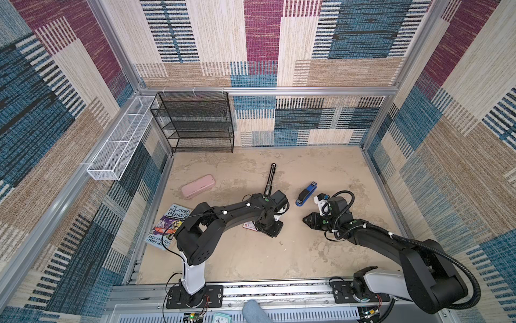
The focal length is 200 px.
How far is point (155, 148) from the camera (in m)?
1.11
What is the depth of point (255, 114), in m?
1.11
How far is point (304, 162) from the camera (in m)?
1.18
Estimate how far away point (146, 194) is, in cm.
101.5
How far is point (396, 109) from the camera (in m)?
1.01
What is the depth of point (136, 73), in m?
0.90
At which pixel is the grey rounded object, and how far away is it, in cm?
(251, 306), 69.9 cm
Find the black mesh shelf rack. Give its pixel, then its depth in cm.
(193, 122), 112.7 cm
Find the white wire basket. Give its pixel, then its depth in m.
(111, 159), 0.719 m
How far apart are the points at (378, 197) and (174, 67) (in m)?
1.14
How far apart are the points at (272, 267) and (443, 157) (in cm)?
75.8
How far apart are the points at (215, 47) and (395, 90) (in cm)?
84.5
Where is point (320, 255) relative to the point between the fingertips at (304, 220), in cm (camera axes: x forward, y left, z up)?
-5.7, -5.1, -13.3
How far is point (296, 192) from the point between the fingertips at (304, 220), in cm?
17.7
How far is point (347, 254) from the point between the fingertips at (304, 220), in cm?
21.5
